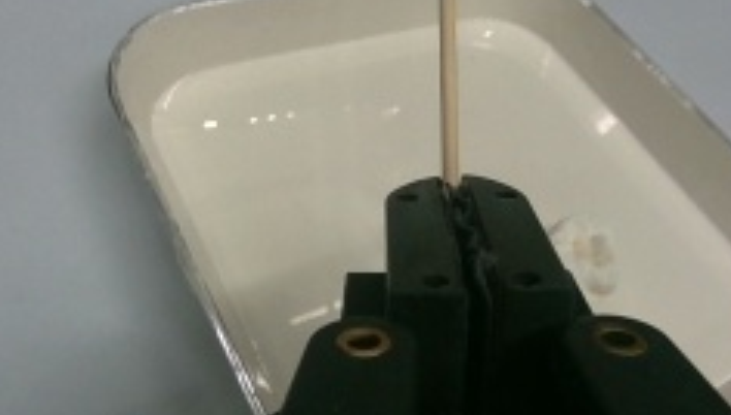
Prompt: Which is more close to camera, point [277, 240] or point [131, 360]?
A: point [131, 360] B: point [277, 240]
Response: A: point [131, 360]

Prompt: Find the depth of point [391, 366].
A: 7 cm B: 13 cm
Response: A: 7 cm

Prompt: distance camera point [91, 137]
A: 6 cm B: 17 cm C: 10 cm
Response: B: 17 cm

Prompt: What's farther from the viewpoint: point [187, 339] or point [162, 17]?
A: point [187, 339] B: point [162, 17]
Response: B: point [162, 17]

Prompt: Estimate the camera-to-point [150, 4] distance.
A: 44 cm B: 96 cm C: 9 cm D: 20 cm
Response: D: 20 cm

